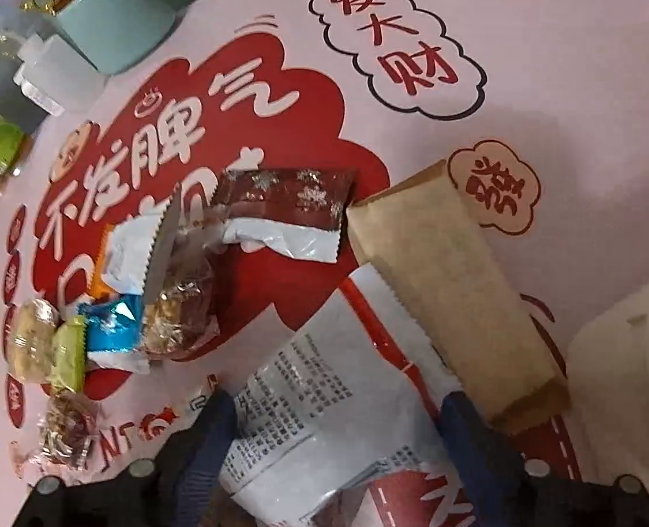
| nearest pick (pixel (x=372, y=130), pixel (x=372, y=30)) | Pixel (x=372, y=130). |
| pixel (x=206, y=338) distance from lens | 15 centimeters. |
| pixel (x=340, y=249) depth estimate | 17 centimeters. |
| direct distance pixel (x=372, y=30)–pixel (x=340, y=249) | 18 centimeters. |
